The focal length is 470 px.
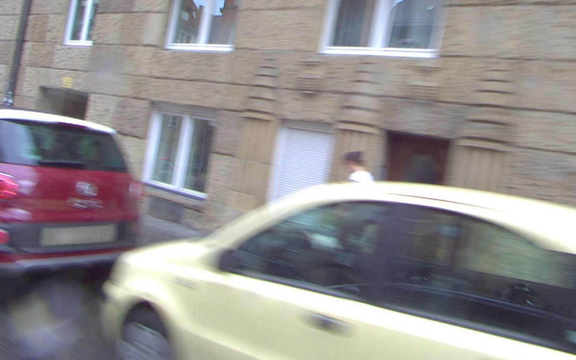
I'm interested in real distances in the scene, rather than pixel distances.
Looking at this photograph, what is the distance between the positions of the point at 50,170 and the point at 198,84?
16.8 ft

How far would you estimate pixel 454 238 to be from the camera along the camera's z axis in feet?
10.0

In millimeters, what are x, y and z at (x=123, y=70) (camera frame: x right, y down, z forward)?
(-3509, -2262, 10351)

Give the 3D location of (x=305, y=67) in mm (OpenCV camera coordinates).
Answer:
(298, -1738, 7480)

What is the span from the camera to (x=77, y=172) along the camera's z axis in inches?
172

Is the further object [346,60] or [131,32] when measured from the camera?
[131,32]

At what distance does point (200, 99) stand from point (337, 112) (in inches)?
118

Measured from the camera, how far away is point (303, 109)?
24.8 ft

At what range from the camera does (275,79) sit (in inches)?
311

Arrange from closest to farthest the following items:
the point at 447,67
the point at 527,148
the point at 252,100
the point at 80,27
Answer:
the point at 527,148
the point at 447,67
the point at 252,100
the point at 80,27

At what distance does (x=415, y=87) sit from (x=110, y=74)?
717cm

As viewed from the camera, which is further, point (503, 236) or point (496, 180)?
point (496, 180)

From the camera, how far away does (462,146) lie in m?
6.04

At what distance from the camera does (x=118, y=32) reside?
10.6m

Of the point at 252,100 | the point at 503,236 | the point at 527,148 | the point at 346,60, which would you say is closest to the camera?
the point at 503,236

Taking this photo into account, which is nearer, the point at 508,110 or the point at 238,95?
the point at 508,110

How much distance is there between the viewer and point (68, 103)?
535 inches

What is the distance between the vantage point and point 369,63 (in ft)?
22.9

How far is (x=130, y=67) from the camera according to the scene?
402 inches

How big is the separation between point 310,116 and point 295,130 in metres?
0.49

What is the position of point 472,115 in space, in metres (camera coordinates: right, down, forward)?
(2.42, -0.81, 5.92)

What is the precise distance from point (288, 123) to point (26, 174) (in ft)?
14.8

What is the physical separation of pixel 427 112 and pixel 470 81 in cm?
69
